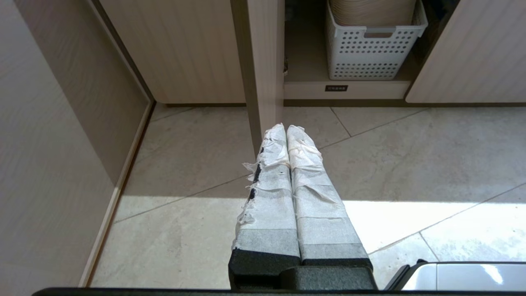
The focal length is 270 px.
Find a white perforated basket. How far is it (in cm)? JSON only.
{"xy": [366, 56], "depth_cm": 81.1}
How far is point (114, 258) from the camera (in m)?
0.689
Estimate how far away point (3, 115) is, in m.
0.448
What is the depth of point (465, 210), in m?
0.711
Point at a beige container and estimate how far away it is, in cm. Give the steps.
Location: (355, 12)
Opposite edges: (333, 13), (413, 13)
Span in the image = 413 - 333 = 80 px
Actual span ~ 22.7 cm
Distance from the camera = focal length * actual span / span in the image = 270 * 22.7 / 80 = 76.6 cm
